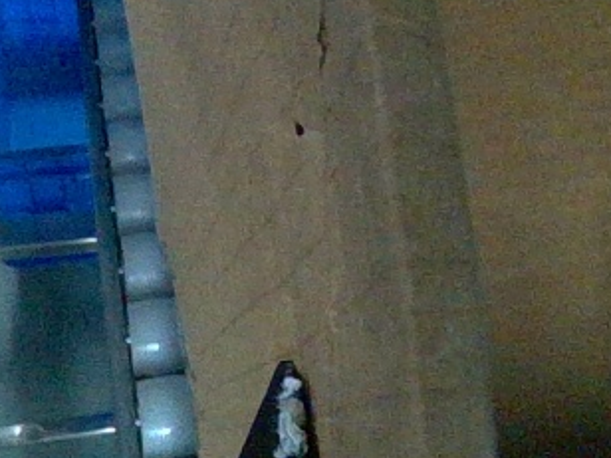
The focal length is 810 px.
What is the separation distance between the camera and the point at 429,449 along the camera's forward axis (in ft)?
0.189

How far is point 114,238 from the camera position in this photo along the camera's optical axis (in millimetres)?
361

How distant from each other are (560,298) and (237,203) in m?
0.178

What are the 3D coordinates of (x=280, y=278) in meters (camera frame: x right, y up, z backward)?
(-0.003, -0.006, -0.102)

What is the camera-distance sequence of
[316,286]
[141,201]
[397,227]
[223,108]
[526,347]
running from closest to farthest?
[397,227] → [316,286] → [223,108] → [526,347] → [141,201]

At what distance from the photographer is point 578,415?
263mm

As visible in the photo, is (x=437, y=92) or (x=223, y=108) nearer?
(x=437, y=92)

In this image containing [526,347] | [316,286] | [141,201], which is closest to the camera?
[316,286]

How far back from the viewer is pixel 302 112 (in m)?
0.080

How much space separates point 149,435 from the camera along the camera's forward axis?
0.302 m

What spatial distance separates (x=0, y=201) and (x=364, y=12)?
757 millimetres

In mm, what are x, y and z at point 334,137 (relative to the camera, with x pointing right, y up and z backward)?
(2, 8, -71)

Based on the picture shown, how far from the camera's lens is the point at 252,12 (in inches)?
3.87

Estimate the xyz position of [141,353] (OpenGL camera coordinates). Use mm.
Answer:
(-66, -50, -318)

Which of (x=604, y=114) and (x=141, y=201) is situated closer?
(x=604, y=114)

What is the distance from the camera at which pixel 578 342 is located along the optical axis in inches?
10.58

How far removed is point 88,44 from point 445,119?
48.9cm

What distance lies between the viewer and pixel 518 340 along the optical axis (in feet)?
0.875

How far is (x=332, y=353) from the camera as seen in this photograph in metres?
0.079

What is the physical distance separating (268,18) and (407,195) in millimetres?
40

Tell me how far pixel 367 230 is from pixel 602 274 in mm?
234

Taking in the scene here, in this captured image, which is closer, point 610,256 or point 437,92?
point 437,92

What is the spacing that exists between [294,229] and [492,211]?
0.196 metres
